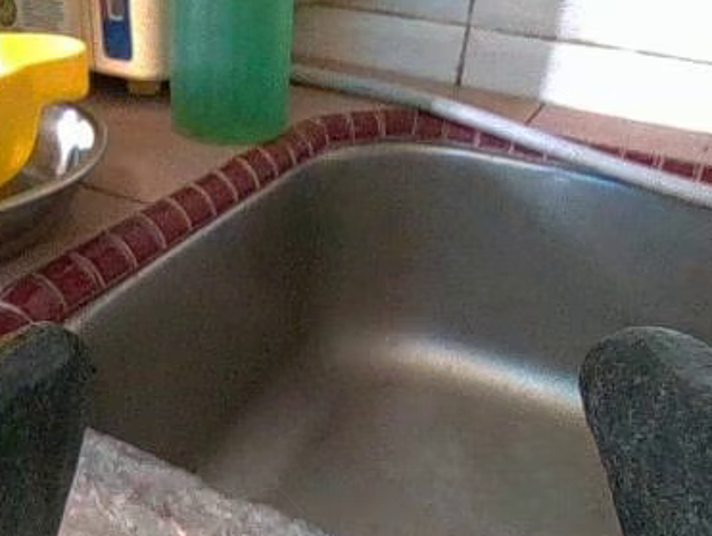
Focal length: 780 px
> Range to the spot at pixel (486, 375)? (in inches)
18.7 in
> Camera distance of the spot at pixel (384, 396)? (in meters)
0.462 m
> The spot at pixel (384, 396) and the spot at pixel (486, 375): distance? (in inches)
2.5 in
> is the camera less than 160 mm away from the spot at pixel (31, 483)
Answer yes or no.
yes
